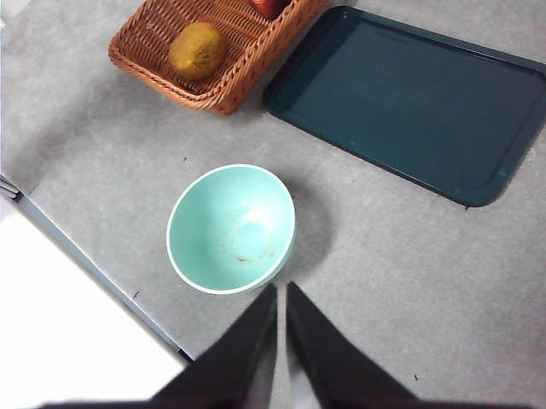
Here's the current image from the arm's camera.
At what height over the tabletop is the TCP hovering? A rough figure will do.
0.23 metres
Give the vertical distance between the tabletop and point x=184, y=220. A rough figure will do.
0.04 metres
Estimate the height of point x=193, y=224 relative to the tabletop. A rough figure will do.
0.03 metres
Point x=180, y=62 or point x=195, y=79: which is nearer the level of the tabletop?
Point x=195, y=79
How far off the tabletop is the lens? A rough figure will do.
0.35 metres
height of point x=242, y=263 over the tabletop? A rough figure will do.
0.00 metres
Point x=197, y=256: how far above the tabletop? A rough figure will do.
0.03 metres
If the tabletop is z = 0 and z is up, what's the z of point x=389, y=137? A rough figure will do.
0.00 metres
